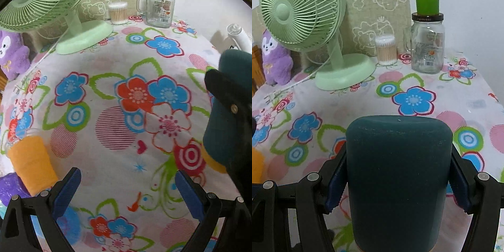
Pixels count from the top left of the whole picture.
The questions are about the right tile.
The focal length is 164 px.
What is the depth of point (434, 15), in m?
0.31
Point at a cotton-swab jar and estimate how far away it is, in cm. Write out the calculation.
Location: (385, 50)
Edges: (376, 51), (396, 49)
Apparent size = sqrt((396 - 376)^2 + (51 - 49)^2) = 20 px
Actual size: about 5.5 cm
Depth = focal length * actual size / apparent size = 164 * 5.5 / 20 = 45.1 cm
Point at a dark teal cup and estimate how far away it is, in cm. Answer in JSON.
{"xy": [396, 183], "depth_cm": 7.8}
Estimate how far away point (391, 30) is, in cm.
46.3
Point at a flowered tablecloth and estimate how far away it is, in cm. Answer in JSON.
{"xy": [418, 101], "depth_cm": 31.5}
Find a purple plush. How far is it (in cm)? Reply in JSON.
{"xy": [275, 59], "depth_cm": 38.8}
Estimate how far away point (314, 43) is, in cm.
28.9
